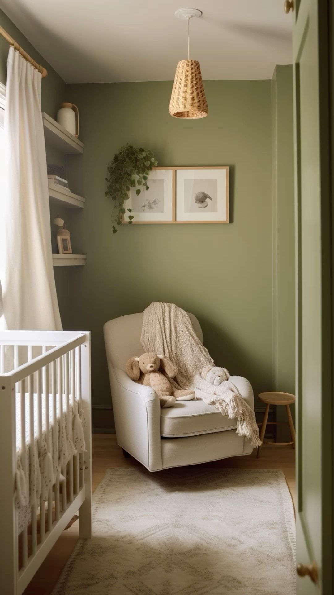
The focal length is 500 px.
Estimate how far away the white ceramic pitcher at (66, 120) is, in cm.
335.0
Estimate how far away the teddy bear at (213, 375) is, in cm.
310.4
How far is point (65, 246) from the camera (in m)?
3.33
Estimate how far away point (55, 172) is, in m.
3.22
